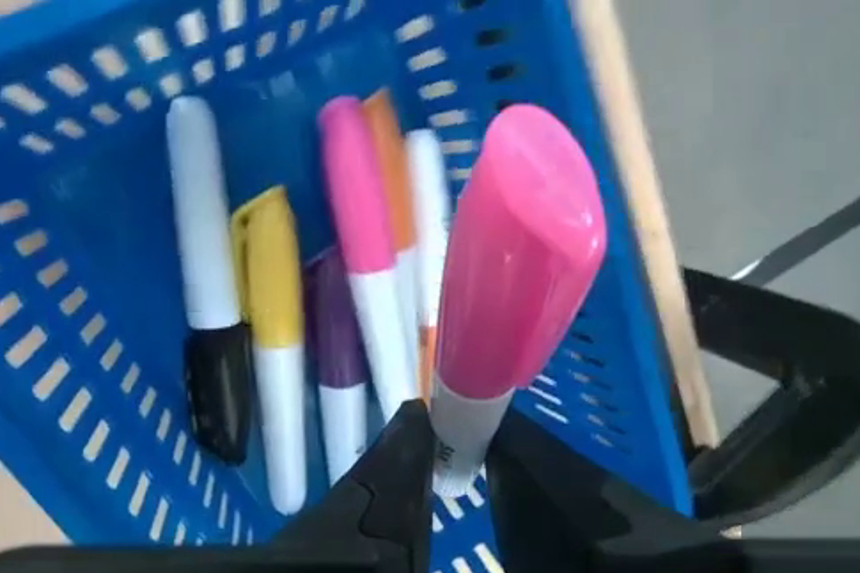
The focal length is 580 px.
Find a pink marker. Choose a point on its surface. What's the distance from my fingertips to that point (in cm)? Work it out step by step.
Where the fingertips would meet: at (457, 420), depth ≈ 10.9 cm
Pink marker: at (516, 251), depth ≈ 5.9 cm
Forward = object depth - fingertip depth = 5.9 - 10.9 = -5.0 cm
Right of the fingertips ≈ 0.1 cm
Down from the fingertips ≈ -2.6 cm
Straight-line distance = √(forward² + right² + down²) = √((-5.0)² + 0.1² + (-2.6)²) = 5.6 cm
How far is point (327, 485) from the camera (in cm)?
16.7
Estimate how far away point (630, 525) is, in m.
0.060
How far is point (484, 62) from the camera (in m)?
0.117
